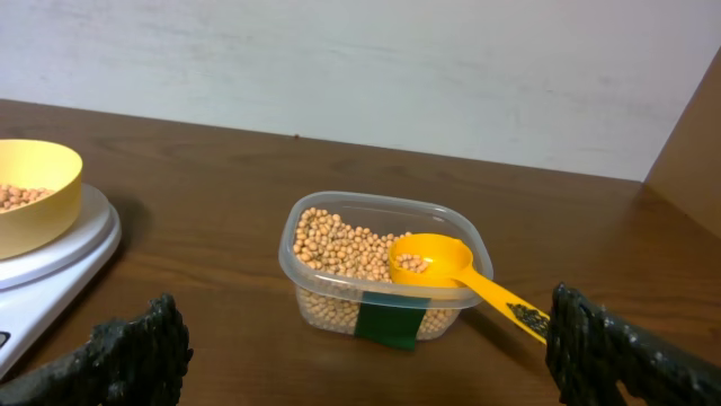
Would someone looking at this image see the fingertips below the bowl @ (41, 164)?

yes

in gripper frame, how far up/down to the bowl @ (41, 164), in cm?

down by 2.7

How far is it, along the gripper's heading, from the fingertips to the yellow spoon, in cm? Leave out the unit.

10.9

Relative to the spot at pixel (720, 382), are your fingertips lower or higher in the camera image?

higher

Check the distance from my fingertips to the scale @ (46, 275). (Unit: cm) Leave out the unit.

28.5

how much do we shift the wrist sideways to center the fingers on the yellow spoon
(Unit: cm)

right by 9.8

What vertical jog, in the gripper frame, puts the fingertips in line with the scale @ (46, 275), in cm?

down by 8.9

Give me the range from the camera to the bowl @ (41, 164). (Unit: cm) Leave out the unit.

30.6

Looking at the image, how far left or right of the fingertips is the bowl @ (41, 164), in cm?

left by 26.9

